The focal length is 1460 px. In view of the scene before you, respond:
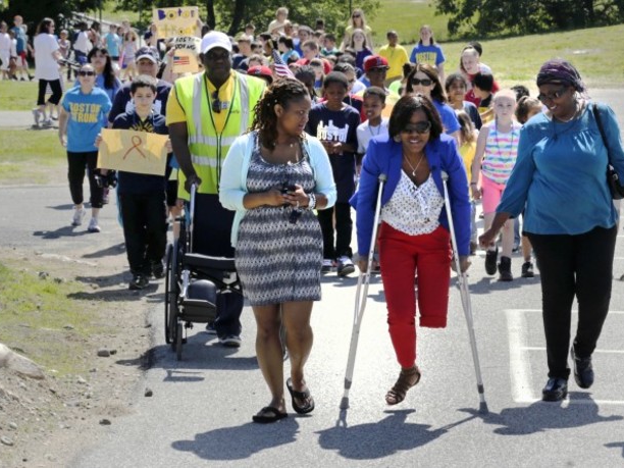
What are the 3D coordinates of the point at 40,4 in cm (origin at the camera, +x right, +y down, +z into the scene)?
(-1175, -992, 6304)

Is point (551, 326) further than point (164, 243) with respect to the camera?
No

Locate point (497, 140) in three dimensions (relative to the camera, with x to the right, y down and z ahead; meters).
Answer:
(1.68, -0.85, 13.25)

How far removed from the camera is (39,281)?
41.9 feet

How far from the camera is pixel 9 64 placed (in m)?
48.8

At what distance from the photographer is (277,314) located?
8.21 meters

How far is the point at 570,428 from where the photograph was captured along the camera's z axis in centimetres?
786

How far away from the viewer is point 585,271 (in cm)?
853

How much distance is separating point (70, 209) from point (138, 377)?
364 inches

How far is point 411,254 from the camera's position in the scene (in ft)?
27.7

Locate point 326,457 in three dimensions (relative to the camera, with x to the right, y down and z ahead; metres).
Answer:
(0.08, 1.13, 7.40)

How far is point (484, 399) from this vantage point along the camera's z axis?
8.35 meters

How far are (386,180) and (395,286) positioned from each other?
2.00ft

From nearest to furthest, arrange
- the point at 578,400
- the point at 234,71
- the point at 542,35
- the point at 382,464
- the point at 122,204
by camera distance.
the point at 382,464 → the point at 578,400 → the point at 234,71 → the point at 122,204 → the point at 542,35

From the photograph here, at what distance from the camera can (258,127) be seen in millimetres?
8282

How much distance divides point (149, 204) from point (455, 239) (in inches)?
197

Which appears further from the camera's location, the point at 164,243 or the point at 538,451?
the point at 164,243

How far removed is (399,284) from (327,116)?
525cm

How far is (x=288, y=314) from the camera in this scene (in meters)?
8.16

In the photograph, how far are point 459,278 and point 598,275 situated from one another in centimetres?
82

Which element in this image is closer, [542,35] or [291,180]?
[291,180]

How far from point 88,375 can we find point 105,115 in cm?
720

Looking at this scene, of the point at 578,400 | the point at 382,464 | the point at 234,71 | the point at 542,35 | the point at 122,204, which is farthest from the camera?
the point at 542,35
